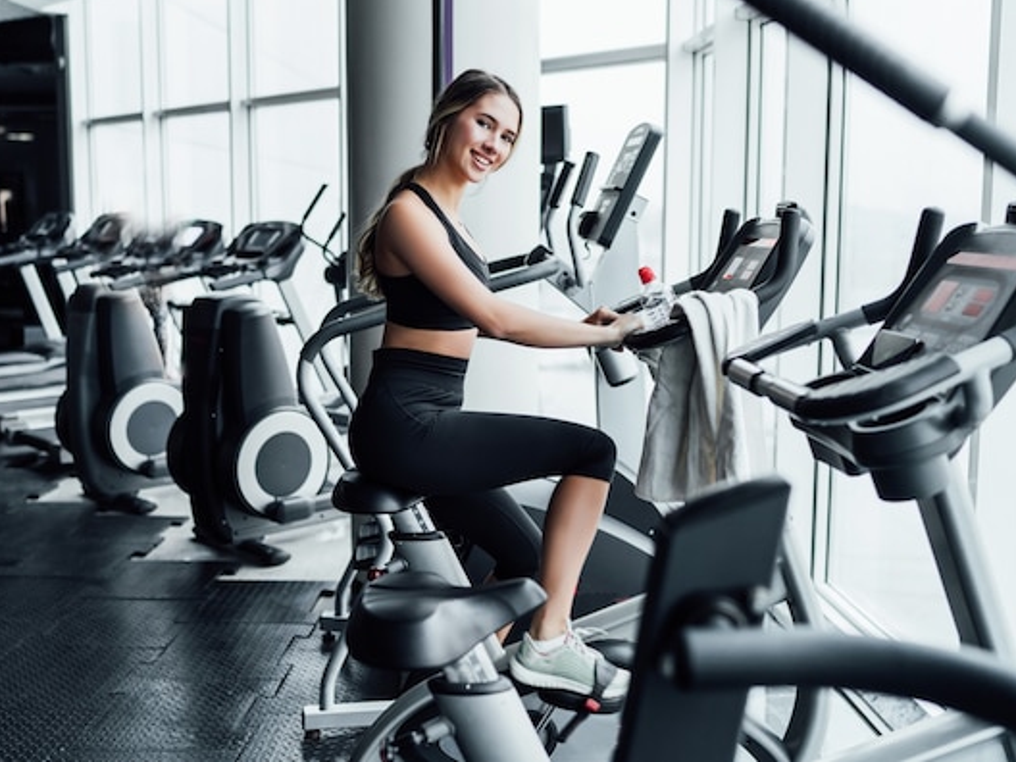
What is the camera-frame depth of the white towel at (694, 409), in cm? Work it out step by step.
Edge pixels: (690, 292), (702, 493)
True size across the line of sight ≈ 30.9 cm
Size in the image = √((702 − 690)² + (493 − 292)²) = 201 px
Focal length ≈ 1150 px
Distance = focal length × true size ÷ size in the image = 1150 × 30.9 ÷ 201 = 176.8 cm
